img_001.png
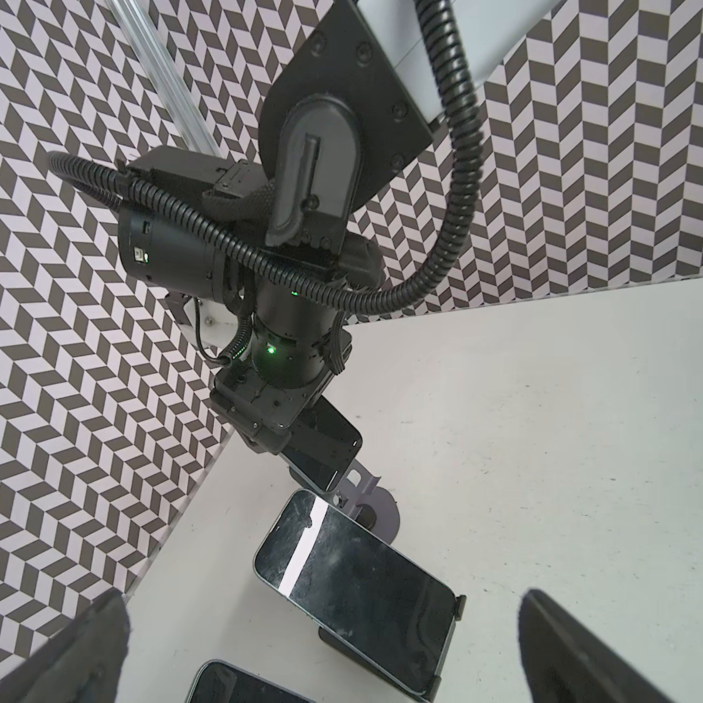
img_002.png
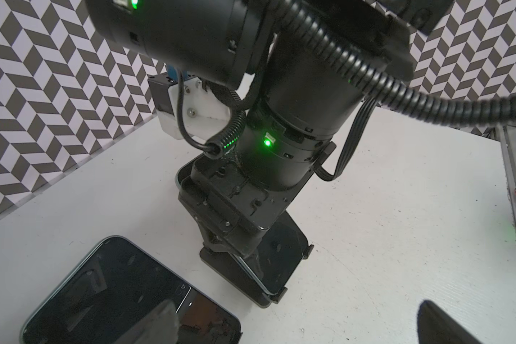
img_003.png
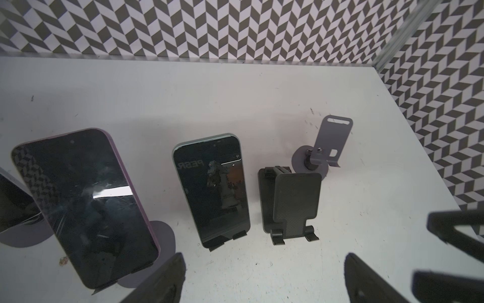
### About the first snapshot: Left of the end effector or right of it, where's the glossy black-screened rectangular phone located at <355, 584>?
My answer: right.

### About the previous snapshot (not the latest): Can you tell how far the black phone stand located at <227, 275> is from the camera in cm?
About 30.6 cm.

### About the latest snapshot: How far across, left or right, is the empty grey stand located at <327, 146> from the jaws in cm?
It's 13.0 cm right.

